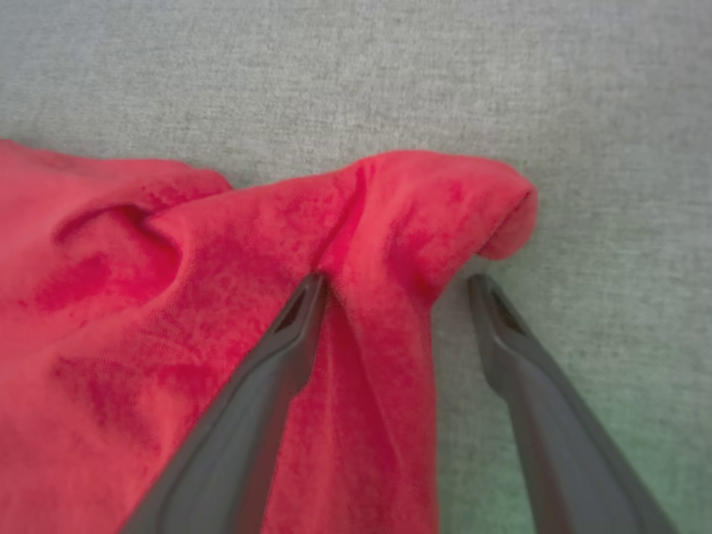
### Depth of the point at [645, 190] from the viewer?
9.6 cm.

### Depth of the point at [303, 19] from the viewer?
13.0 cm.

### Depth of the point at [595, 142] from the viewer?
10.0 cm.

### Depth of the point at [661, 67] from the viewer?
9.5 cm.

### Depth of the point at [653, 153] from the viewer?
9.5 cm.

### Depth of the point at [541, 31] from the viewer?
10.6 cm.

